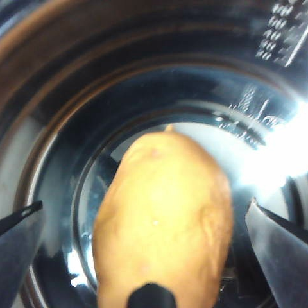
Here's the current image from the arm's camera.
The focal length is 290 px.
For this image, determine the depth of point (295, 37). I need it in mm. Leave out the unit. 121
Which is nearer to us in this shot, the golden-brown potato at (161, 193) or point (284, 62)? golden-brown potato at (161, 193)
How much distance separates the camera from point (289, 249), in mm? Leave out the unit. 102
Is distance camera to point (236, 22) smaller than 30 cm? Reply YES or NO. YES
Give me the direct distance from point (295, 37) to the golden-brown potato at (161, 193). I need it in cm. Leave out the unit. 8.4
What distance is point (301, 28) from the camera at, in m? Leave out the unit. 0.116
